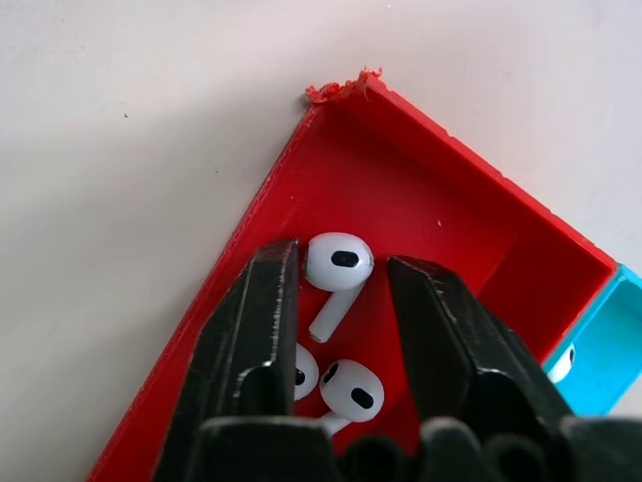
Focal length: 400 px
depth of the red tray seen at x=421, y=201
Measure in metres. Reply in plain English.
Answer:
The camera sees the red tray seen at x=421, y=201 at a depth of 0.100 metres.
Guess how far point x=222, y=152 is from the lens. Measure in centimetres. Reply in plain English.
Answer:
Measured from the camera, point x=222, y=152 is 9.3 centimetres away.
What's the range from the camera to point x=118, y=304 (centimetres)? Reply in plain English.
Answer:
Relative to the camera, point x=118, y=304 sits at a depth of 9.7 centimetres.
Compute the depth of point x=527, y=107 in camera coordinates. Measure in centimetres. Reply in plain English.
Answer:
The depth of point x=527, y=107 is 10.2 centimetres.
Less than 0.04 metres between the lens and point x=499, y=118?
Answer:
no
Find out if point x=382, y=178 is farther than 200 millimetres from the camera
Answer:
no
